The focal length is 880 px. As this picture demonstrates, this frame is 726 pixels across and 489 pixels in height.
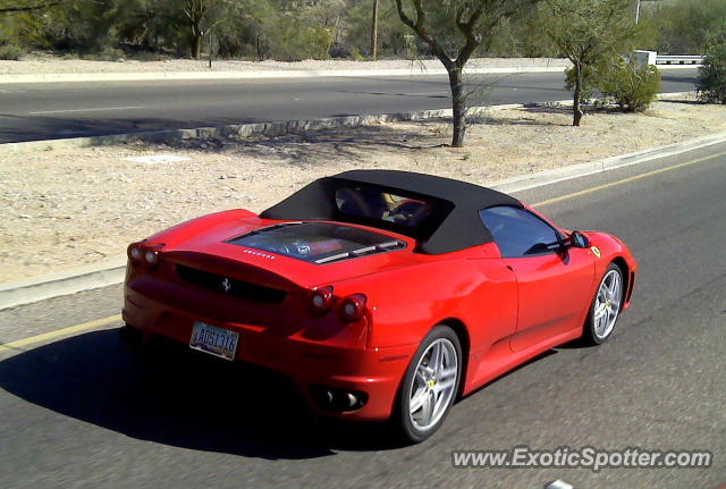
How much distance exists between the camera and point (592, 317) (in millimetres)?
6727

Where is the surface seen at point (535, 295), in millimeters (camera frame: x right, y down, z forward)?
(1149, 339, 5852)

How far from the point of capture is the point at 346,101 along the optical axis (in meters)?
27.1

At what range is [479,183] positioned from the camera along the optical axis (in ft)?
47.0

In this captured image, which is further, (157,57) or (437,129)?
(157,57)

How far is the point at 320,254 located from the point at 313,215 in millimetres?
970

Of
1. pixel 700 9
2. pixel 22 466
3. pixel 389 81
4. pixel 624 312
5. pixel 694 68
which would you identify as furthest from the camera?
pixel 700 9

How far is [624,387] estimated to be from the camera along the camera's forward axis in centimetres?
608

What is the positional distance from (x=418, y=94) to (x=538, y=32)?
11823 mm

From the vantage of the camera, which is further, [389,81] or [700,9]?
[700,9]

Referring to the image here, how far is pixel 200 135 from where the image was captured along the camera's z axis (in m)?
17.1

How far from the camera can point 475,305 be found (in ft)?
17.0

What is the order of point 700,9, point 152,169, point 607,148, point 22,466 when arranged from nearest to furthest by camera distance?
point 22,466
point 152,169
point 607,148
point 700,9

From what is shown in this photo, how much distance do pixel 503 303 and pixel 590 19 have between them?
58.7 feet

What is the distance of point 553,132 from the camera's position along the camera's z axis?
22.4m

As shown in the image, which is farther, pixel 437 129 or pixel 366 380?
pixel 437 129

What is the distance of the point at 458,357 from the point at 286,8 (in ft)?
165

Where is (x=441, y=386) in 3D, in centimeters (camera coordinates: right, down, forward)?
(45, 82, 507)

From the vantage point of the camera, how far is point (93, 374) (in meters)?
5.74

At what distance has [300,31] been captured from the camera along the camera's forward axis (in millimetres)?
47406

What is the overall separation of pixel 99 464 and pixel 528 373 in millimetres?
3095

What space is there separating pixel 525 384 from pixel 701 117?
25.3 metres

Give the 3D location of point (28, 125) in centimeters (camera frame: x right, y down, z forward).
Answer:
(-691, -246, 1822)
